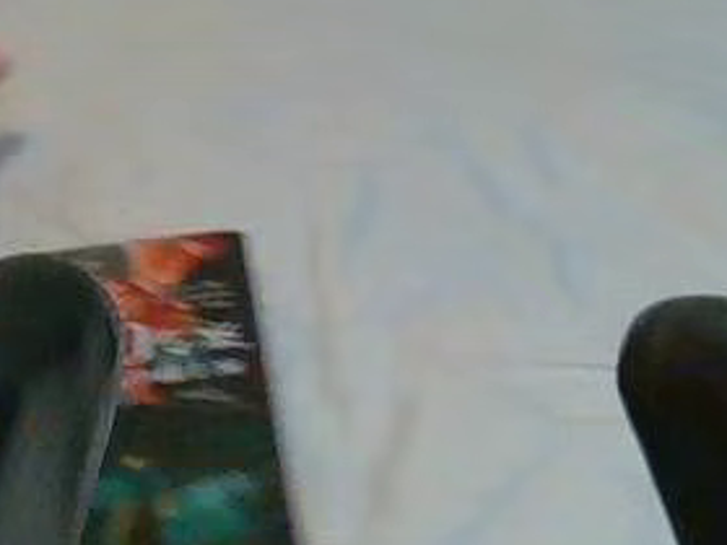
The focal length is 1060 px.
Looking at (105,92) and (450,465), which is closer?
(450,465)

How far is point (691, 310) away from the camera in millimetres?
103

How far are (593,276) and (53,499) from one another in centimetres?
40.2

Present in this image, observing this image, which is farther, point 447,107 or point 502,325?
point 447,107

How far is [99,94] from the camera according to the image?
2.098 feet

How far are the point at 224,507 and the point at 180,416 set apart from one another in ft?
0.155

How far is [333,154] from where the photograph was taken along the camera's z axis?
567 millimetres

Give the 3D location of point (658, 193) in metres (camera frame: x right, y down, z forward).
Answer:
(0.143, -0.038, 0.526)

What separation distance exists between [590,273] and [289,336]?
13.6 centimetres

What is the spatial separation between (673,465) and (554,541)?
0.260m

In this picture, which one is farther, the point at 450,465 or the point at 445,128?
the point at 445,128

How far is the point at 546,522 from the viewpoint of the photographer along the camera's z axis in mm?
355

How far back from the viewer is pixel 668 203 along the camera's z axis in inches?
20.40

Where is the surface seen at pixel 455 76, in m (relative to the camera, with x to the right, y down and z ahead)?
(0.056, -0.119, 0.651)

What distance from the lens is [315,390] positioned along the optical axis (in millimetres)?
406

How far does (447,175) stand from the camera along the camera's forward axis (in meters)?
0.545

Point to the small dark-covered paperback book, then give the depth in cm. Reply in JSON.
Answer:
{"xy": [151, 442], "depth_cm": 37.2}

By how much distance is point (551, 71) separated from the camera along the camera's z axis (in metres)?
0.651
